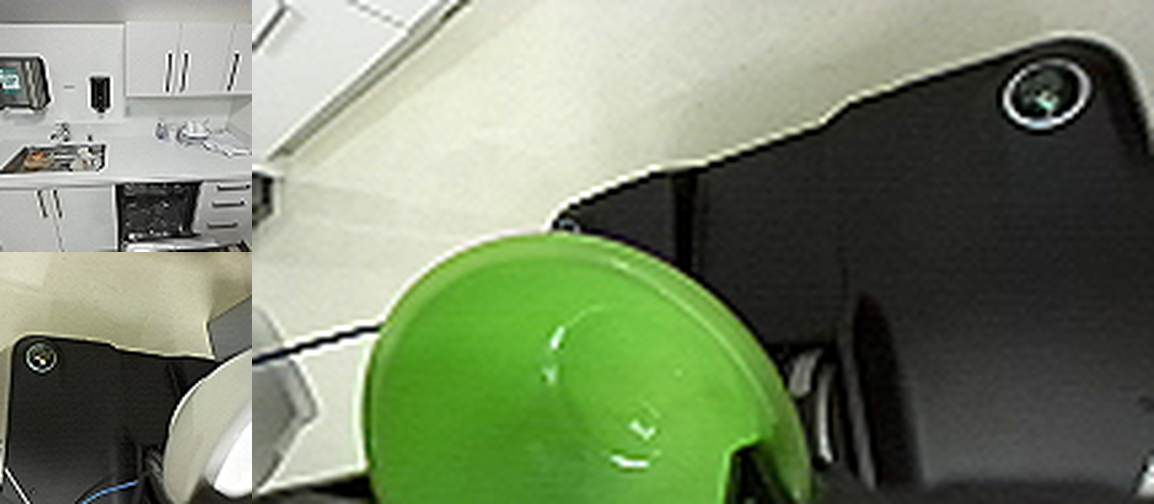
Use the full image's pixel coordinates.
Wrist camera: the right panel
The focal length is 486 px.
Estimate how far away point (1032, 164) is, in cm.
37.6
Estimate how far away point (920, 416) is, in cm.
37.8
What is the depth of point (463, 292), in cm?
14.2
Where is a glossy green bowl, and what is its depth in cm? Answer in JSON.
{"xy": [575, 378], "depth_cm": 16.2}
